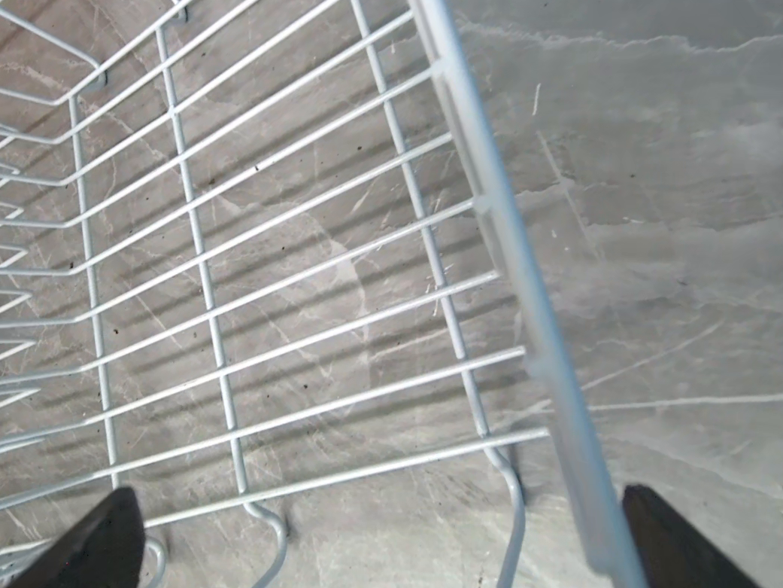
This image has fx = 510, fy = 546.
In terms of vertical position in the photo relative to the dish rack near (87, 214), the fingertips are further down.
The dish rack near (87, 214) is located 0.297 m from the end effector's fingertips.
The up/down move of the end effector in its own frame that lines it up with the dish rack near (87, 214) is 0.052 m down.
